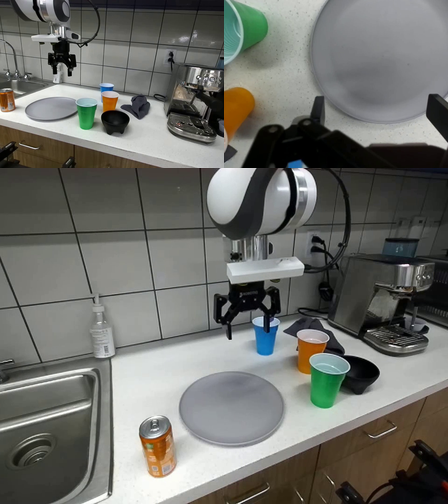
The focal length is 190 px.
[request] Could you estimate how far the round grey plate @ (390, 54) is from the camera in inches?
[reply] Somewhere near 13.1 inches.
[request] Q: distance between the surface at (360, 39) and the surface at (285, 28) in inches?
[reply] Estimated: 5.2 inches.
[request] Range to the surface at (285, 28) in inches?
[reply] 13.0 inches, roughly.
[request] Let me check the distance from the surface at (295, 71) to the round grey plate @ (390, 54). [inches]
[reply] They're about 6.9 inches apart.
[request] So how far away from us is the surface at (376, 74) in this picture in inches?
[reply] 13.6 inches from the camera.
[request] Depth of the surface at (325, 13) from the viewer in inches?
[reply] Looks like 12.1 inches.
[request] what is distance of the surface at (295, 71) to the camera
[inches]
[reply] 13.9 inches from the camera.
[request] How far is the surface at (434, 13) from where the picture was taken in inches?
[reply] Estimated at 12.0 inches.
